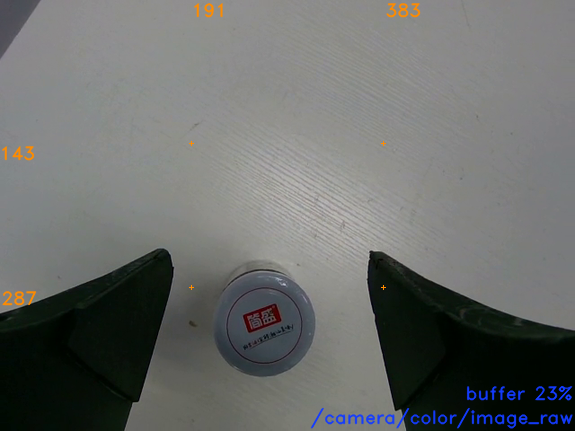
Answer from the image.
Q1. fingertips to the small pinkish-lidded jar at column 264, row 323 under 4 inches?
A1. Yes.

